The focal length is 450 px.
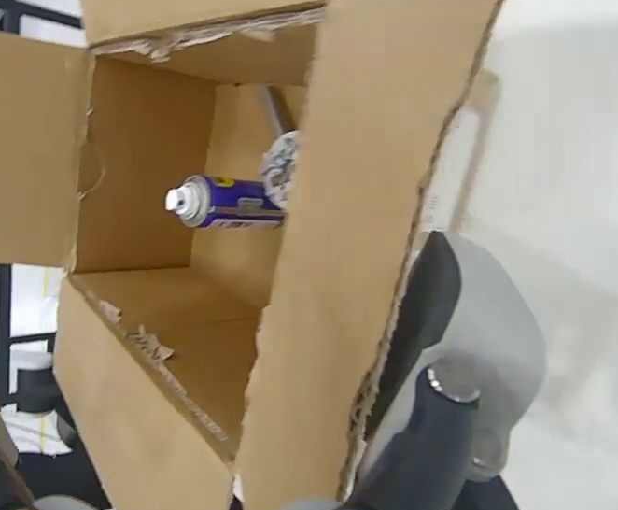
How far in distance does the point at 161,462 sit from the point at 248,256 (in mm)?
227

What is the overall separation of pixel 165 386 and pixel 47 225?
9.36 inches

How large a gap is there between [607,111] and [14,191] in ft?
1.53

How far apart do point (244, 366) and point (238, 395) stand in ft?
0.13

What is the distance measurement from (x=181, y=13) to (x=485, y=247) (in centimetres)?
24.0

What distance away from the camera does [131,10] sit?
0.970 ft

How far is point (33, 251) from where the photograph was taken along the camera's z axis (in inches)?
16.43

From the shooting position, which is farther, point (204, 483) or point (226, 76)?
point (226, 76)

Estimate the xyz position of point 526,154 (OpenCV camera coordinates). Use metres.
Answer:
(0.127, -0.057, 0.296)

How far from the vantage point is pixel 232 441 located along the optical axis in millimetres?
262

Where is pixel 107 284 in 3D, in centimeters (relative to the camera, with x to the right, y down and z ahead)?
(-20.3, 3.8, 42.8)

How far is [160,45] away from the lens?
0.30 meters

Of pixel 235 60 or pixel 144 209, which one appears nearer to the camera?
pixel 235 60

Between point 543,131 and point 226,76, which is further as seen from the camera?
point 226,76

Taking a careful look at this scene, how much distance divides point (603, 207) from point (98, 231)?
41.4 centimetres

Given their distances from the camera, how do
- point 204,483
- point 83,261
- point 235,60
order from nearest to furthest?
point 204,483 < point 235,60 < point 83,261

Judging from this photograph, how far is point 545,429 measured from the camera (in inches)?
11.91

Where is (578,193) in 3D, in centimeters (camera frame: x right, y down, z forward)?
(14.6, -3.2, 28.1)

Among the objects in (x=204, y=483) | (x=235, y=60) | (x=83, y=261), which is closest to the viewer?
(x=204, y=483)

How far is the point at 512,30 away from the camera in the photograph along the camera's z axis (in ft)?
0.97

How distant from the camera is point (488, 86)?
30.8 cm

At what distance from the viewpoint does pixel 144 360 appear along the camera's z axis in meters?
0.32

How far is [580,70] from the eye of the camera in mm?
274
